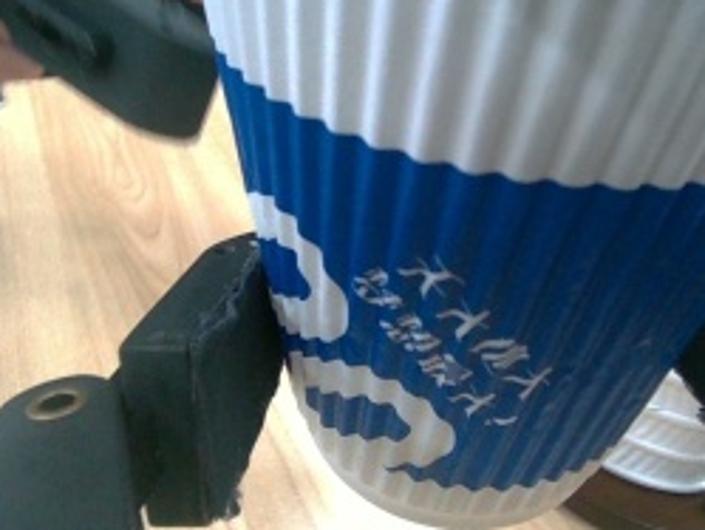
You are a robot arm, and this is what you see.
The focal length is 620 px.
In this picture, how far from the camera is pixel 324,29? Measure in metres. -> approximately 0.047 meters
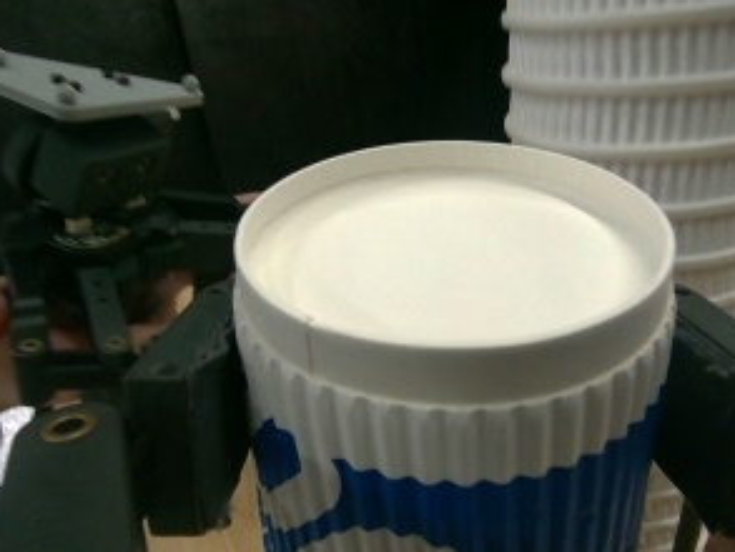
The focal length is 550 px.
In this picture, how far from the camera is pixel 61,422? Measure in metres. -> approximately 0.067 meters
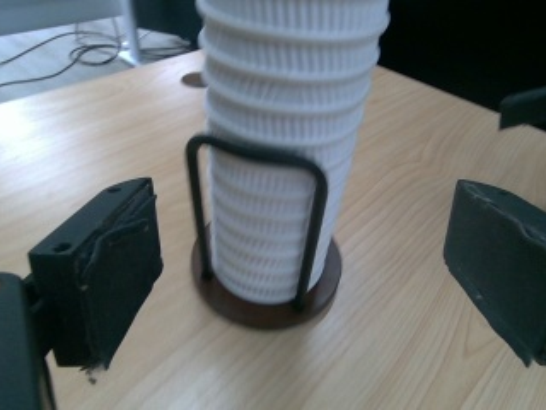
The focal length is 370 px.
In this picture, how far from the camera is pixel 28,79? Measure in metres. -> approximately 1.721 meters
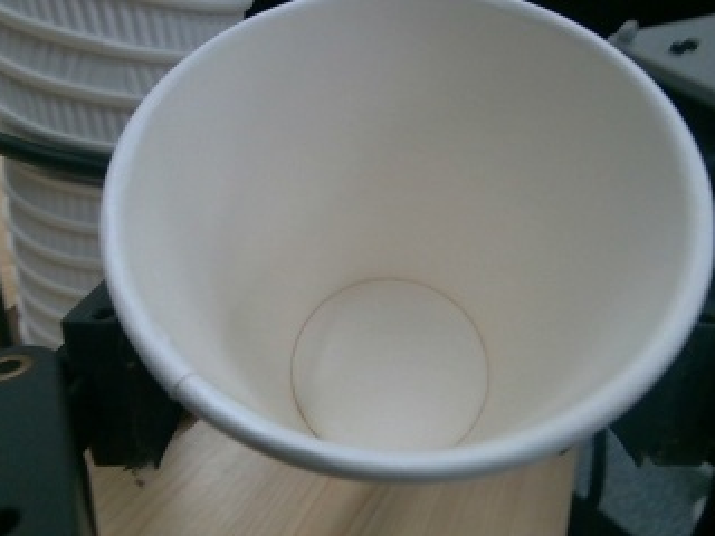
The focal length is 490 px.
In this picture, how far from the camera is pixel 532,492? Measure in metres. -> approximately 0.252 meters
